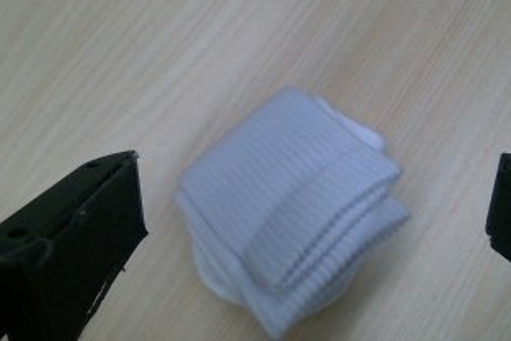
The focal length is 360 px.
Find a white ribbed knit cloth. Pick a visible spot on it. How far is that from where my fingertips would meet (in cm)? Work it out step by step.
Where the fingertips would meet: at (312, 168), depth ≈ 11.4 cm
White ribbed knit cloth: at (291, 211), depth ≈ 14.0 cm
Ahead = object depth - fingertip depth = 14.0 - 11.4 = 2.6 cm
Right of the fingertips ≈ -0.6 cm
Down from the fingertips ≈ 1.9 cm
Distance = sqrt(ahead^2 + right^2 + down^2) = sqrt(2.6^2 + (-0.6)^2 + 1.9^2) = 3.3 cm
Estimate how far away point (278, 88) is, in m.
0.195
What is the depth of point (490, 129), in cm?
18.4
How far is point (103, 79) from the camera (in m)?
0.202
